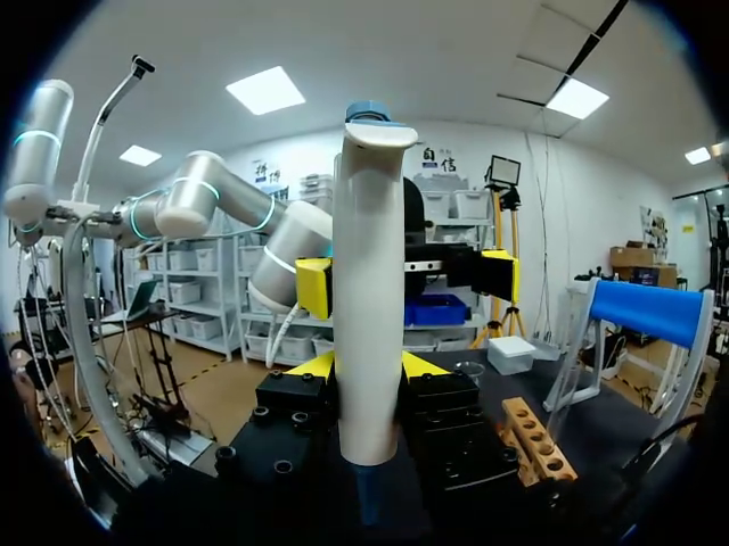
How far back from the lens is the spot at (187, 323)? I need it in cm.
around 235.2 cm
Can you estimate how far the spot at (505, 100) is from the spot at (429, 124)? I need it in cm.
around 92.0 cm
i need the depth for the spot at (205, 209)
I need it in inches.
around 16.0 in
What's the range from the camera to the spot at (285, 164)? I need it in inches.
around 101.7 in
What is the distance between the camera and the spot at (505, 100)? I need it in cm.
around 169.4 cm
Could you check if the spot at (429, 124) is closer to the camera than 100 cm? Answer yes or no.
no
